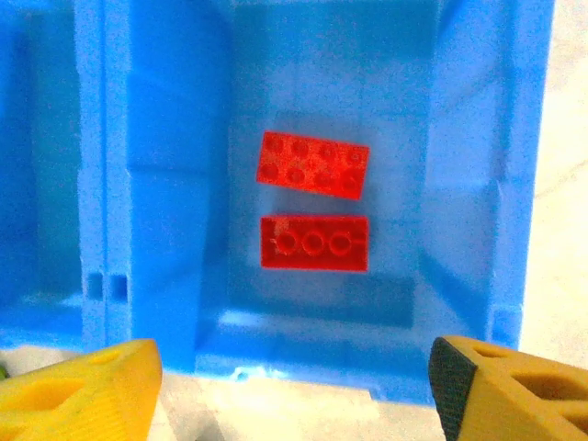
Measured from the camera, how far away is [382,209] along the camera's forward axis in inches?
9.01

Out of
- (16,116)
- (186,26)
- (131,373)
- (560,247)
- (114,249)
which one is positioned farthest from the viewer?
(16,116)

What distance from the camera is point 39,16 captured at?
0.826 feet

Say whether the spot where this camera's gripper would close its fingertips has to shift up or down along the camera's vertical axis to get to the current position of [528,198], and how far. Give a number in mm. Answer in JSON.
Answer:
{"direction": "up", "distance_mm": 42}

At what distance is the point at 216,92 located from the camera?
0.213 m

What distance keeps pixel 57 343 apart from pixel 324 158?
19.7 centimetres

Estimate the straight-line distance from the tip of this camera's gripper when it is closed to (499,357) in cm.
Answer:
4.7

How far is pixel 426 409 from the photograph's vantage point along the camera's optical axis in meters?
0.240

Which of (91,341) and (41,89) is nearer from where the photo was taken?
(91,341)

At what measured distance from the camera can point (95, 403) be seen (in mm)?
64

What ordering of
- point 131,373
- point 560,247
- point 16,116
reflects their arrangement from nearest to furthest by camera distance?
point 131,373 < point 560,247 < point 16,116

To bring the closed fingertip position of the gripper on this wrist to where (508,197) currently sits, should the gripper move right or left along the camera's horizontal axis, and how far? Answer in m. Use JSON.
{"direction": "right", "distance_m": 0.070}

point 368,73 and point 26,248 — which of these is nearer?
point 368,73

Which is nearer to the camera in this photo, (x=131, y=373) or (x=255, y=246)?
(x=131, y=373)

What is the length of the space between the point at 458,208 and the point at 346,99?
104mm

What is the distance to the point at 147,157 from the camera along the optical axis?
0.149 metres

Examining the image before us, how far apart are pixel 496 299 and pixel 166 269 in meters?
0.135

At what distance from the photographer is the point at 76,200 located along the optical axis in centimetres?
26.4

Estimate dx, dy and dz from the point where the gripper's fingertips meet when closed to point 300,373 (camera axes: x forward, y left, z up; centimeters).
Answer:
(10.1, -0.5, -4.7)

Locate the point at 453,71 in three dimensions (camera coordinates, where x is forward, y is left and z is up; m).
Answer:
(0.182, -0.083, 0.076)

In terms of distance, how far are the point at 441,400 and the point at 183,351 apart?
13.8cm

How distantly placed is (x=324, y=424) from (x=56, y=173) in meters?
0.267

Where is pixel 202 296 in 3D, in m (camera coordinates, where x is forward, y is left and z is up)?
(0.208, 0.050, -0.043)

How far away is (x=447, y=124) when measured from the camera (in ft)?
0.612

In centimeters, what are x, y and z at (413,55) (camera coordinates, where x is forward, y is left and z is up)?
(21.7, -7.5, 10.1)

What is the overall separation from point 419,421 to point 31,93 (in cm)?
35.8

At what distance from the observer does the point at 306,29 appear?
22.5 centimetres
